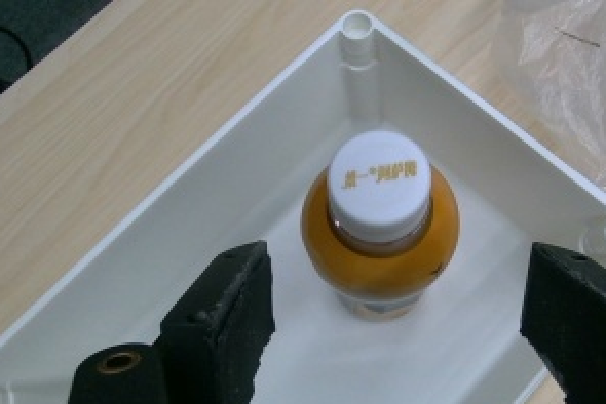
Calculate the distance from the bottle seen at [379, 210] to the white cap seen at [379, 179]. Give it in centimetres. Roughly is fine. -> 1
